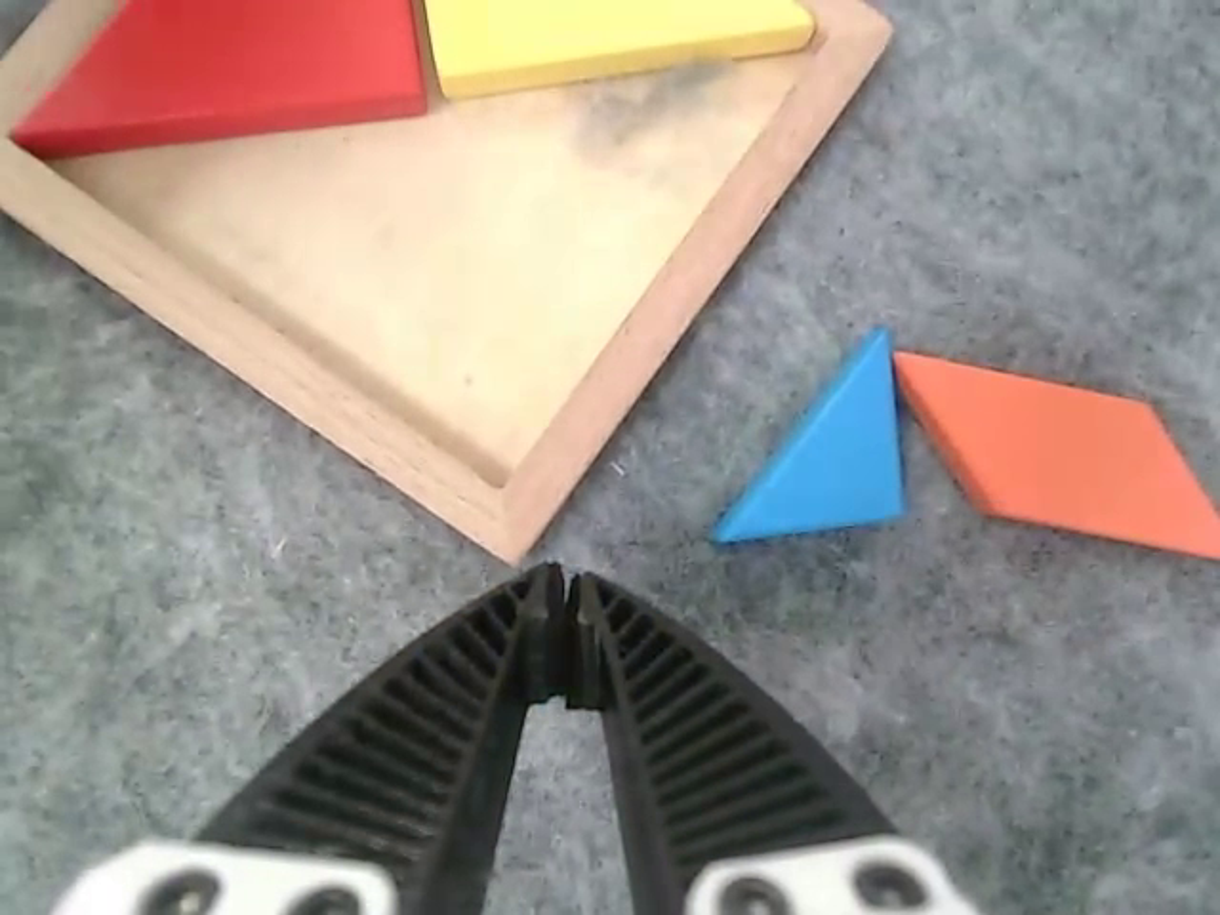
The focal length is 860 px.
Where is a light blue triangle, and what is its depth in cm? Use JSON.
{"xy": [828, 458], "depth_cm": 15.5}
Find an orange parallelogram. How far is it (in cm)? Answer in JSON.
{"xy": [1058, 458], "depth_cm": 15.7}
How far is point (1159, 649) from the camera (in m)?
0.163
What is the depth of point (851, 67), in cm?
16.1
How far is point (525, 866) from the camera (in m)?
0.155
